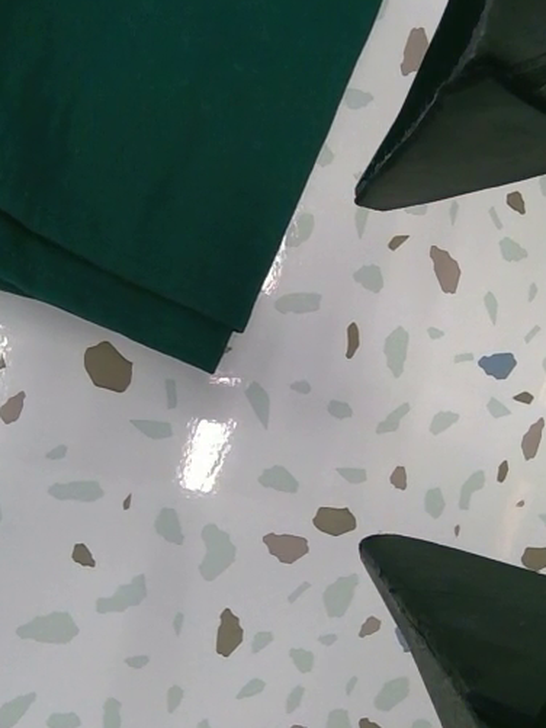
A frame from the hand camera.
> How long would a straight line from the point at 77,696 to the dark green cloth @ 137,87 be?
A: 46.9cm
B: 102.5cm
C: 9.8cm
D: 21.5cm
D
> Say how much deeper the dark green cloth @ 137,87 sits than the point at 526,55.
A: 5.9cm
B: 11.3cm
B
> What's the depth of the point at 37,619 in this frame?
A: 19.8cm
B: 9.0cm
A
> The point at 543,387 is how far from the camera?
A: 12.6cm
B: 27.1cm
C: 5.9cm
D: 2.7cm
B
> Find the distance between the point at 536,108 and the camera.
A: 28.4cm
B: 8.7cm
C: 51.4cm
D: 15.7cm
B
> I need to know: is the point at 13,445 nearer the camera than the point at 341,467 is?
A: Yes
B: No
A
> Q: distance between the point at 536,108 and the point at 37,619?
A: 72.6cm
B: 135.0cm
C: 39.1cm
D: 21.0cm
D
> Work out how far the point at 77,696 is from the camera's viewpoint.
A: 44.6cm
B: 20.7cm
B
